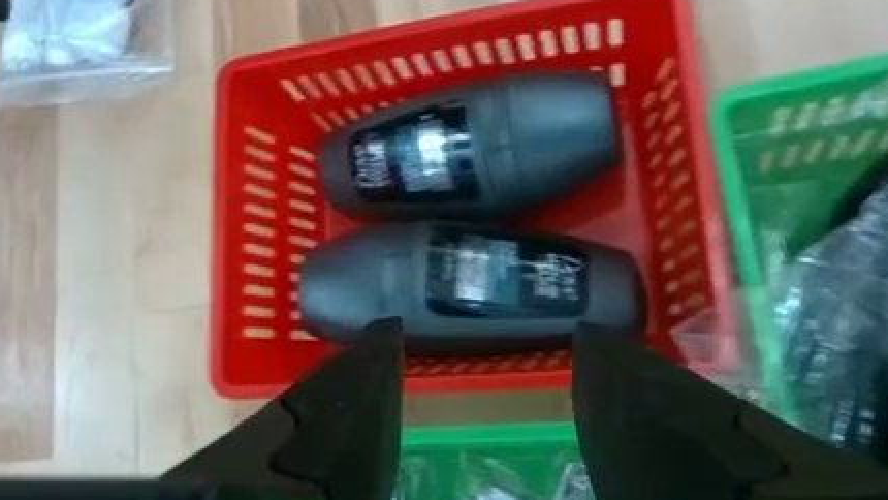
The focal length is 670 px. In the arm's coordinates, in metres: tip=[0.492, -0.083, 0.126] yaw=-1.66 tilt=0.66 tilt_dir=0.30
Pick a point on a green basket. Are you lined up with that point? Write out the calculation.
Green basket: pixel (806, 125)
Spot straight below the gripper: (545, 363)
Error right in the image ≈ 0.073 m
Error up in the image ≈ 0.065 m
Image right, in the arm's axes = (cos(yaw), sin(yaw)) = (cos(-1.66), sin(-1.66)) = (-0.089, -0.996)
Image up, in the arm's axes = (-sin(yaw), cos(yaw)) = (0.996, -0.089)
Move = error right × image right + error up × image up = 0.073 × (-0.089, -0.996) + 0.065 × (0.996, -0.089) = (0.058, -0.078) m
Target = tip + move = (0.492, -0.083) + (0.058, -0.078) = (0.550, -0.161) m
Distance to move = √(0.058² + (-0.078)²) = 0.097 m
Lined up (within 0.02 m)? 0.097 ≥ 0.02, so no
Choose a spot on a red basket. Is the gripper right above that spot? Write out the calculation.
Red basket: pixel (296, 91)
Spot straight below the gripper: (545, 363)
Error right in the image ≈ -0.087 m
Error up in the image ≈ 0.097 m
Image right, in the arm's axes = (cos(yaw), sin(yaw)) = (cos(-1.66), sin(-1.66)) = (-0.089, -0.996)
Image up, in the arm's axes = (-sin(yaw), cos(yaw)) = (0.996, -0.089)
Move = error right × image right + error up × image up = -0.087 × (-0.089, -0.996) + 0.097 × (0.996, -0.089) = (0.104, 0.078) m
Target = tip + move = (0.492, -0.083) + (0.104, 0.078) = (0.596, -0.005) m
Distance to move = √(0.104² + 0.078²) = 0.130 m
Lined up (within 0.02 m)? 0.130 ≥ 0.02, so no
